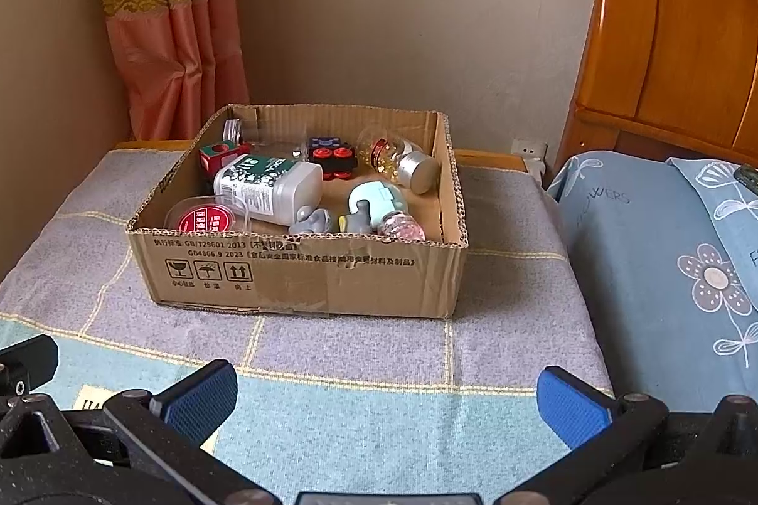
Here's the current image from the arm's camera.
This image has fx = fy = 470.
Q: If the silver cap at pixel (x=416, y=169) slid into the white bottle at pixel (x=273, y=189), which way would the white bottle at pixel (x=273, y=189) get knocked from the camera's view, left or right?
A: Left.
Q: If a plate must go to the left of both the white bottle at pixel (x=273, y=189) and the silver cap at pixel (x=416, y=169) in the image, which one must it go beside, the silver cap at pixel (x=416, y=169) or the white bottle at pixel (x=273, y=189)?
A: The white bottle.
